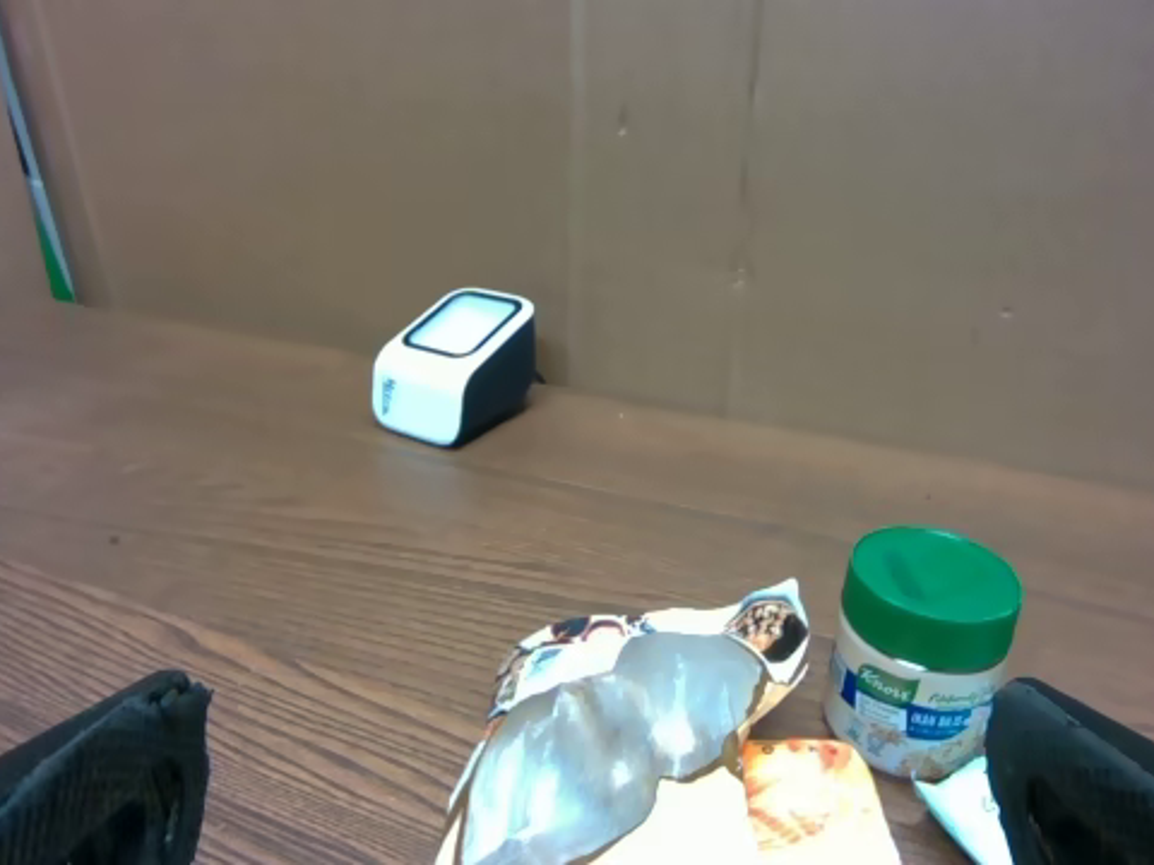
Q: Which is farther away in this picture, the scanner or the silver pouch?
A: The scanner.
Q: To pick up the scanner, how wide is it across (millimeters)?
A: 124 millimeters.
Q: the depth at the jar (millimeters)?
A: 285 millimeters.
